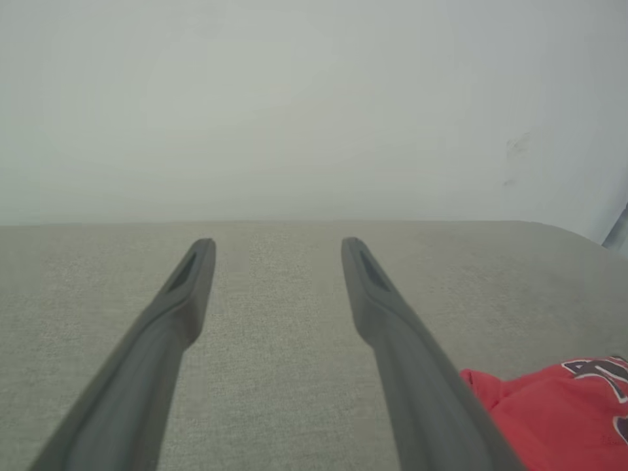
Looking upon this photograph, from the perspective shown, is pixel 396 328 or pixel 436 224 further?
pixel 436 224

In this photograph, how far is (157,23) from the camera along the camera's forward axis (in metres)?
0.47

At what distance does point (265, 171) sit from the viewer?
64.7 cm

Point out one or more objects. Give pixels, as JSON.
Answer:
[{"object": "garment", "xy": [559, 406]}]

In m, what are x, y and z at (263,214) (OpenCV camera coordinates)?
(-0.109, -0.047, 0.691)

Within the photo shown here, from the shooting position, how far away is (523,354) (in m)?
0.30

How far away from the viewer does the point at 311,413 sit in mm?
225

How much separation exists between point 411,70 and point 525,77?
0.29 m

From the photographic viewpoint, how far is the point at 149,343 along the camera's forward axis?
0.222 feet

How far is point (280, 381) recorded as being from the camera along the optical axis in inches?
9.47

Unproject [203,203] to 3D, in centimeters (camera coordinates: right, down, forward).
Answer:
(-22.7, -6.7, 64.2)

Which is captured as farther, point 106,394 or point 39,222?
point 39,222

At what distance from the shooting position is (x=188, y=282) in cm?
8.4

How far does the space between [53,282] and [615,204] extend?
4.676 ft

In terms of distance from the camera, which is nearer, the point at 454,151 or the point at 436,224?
the point at 436,224

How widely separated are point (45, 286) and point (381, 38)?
63.7 cm

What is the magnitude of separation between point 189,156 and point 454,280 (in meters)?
0.49

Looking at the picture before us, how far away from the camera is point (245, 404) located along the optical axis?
221 mm
